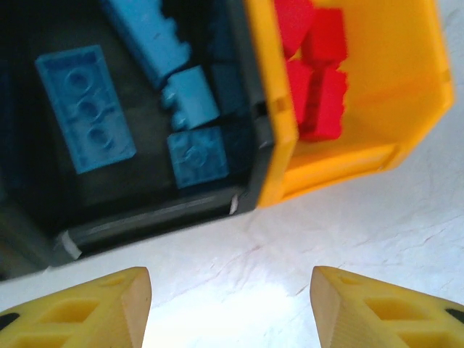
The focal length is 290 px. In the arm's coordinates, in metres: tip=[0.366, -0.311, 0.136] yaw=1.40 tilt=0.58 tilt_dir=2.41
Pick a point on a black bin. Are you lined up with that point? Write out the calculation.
Black bin: pixel (146, 224)
Where the gripper would land: (176, 230)
Offset right in the image: about -0.022 m
Offset up in the image: about 0.011 m
Image right, in the arm's axes = (cos(yaw), sin(yaw)) = (cos(1.40), sin(1.40)) = (0.170, 0.985)
Image up, in the arm's axes = (-sin(yaw), cos(yaw)) = (-0.985, 0.170)
Move = offset right * image right + offset up * image up = -0.022 * (0.170, 0.985) + 0.011 * (-0.985, 0.170) = (-0.015, -0.020) m
New position = tip + move = (0.366, -0.311) + (-0.015, -0.020) = (0.351, -0.331) m
Length of the move = sqrt((-0.015)^2 + (-0.020)^2) = 0.025 m
Lined up (within 0.02 m)? 0.025 >= 0.02, so no
